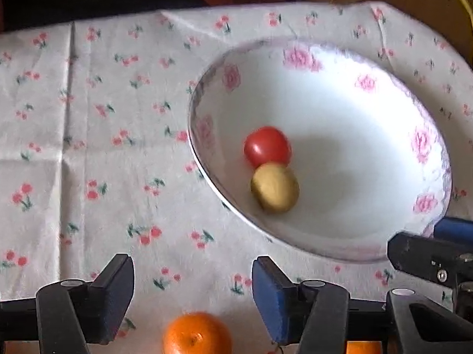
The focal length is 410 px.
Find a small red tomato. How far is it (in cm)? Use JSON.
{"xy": [267, 144], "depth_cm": 24.6}
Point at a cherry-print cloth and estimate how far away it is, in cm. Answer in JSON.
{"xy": [31, 156], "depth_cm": 25.5}
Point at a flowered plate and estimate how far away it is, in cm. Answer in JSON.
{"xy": [370, 165], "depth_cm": 27.4}
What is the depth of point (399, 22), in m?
0.356
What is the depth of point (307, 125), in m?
0.289
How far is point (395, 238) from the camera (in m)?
0.173
